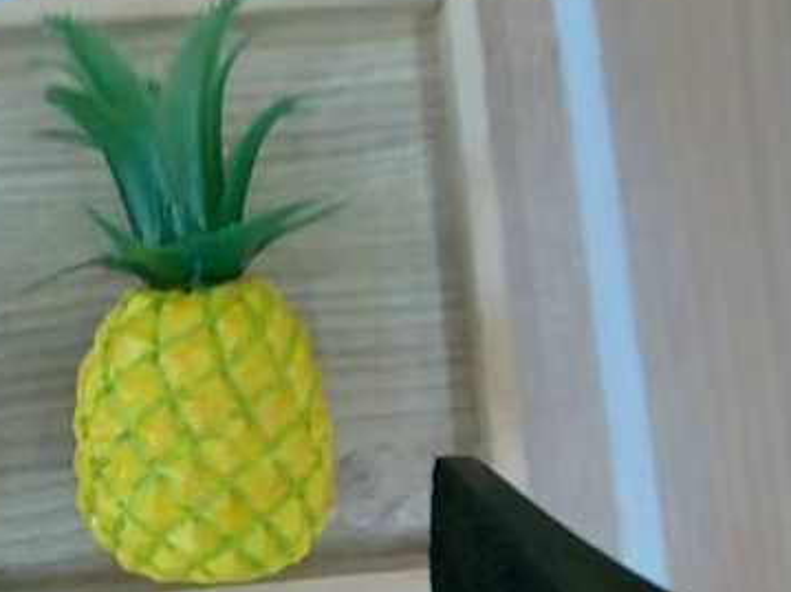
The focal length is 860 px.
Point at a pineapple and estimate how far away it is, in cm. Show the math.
Position in the image: (206, 485)
Edges: (182, 44), (223, 582)
Size in the image = √((223 - 182)² + (582 - 44)²) = 540 px
Real size ≈ 11.7 cm
Depth = focal length · real size / size in the image = 860 · 11.7 / 540 = 18.6 cm
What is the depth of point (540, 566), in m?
0.08
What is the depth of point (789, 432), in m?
0.24
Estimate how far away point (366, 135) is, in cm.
23.7
